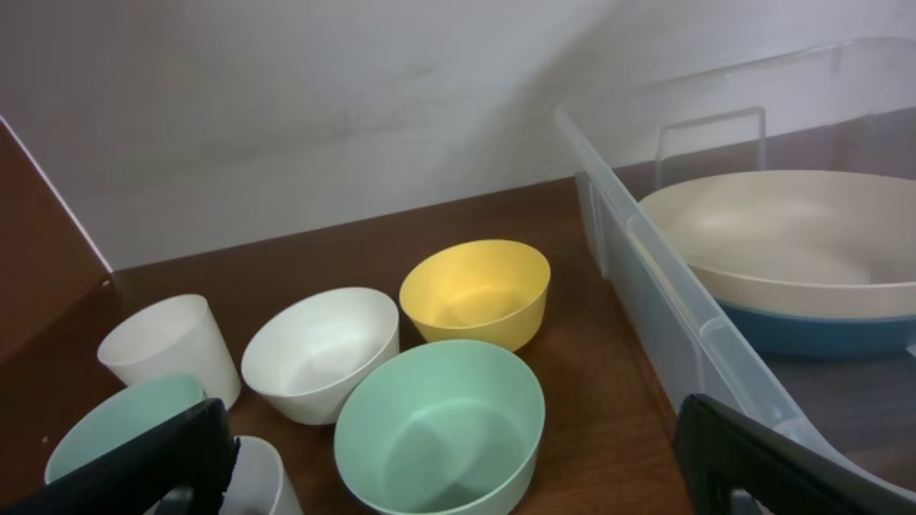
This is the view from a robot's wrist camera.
The round white cup at 325,342 sits on which side of the fingers, left or right?
left
The container at 440,427 sits on which side of the fingers, left or right?
left
if the hand moves 6.3 centimetres straight ahead, does it still fall short of the container at 440,427
(yes/no)
yes
Teleop check — nudging the hand 50 centimetres forward, would it still be short of the round white cup at 325,342? (yes/no)
no
